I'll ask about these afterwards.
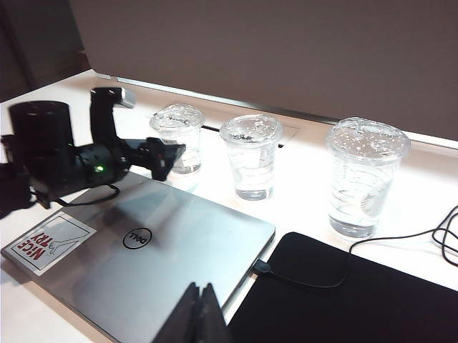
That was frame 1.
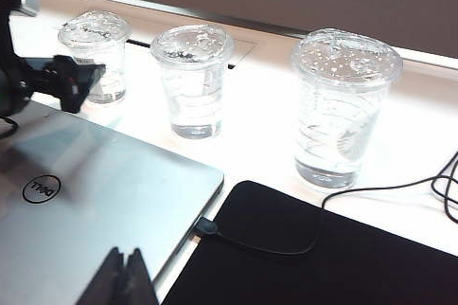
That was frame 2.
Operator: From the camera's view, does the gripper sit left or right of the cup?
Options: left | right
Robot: left
